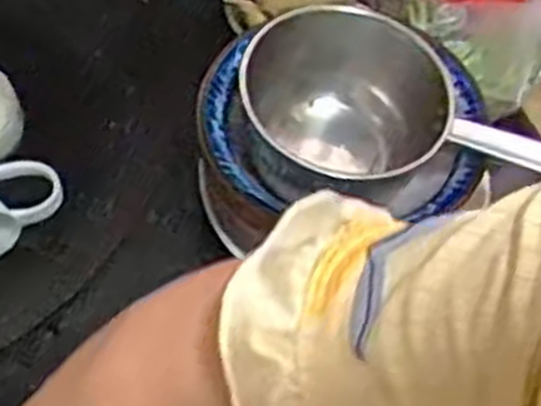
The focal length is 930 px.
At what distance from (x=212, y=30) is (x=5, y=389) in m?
0.344

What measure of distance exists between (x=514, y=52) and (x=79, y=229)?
0.385 m

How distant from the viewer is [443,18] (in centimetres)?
70.6

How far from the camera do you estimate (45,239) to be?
31.11 inches

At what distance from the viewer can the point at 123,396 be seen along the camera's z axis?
350mm

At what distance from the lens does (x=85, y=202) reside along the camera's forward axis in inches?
31.35

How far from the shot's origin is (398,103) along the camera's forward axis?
0.659 m

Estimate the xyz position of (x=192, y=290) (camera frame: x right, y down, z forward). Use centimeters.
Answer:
(-2.9, 3.2, 34.5)

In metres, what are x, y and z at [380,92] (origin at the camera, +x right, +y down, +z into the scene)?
(0.078, -0.079, 0.657)

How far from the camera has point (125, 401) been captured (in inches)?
13.78

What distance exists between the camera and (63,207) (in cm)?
78.9

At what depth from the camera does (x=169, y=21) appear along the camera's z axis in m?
0.825

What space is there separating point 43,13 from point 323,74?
34.6 centimetres

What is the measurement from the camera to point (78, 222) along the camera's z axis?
0.787m

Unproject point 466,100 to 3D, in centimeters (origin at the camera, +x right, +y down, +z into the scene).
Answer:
(14.2, -7.4, 66.8)

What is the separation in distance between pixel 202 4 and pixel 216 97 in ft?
0.531
